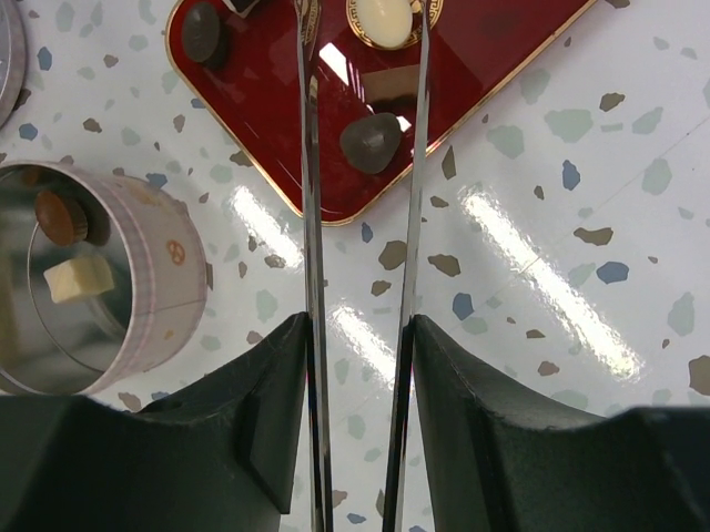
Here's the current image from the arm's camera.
The left/right displacement of the chocolate at 60,215 relative to the tool tip is 188 mm left.
The left/right displacement of the red tray at 484,39 relative to the tool tip is 67 mm right.
Along the tool axis, the chocolate at 60,215 sits beyond the tool tip by 118 mm.
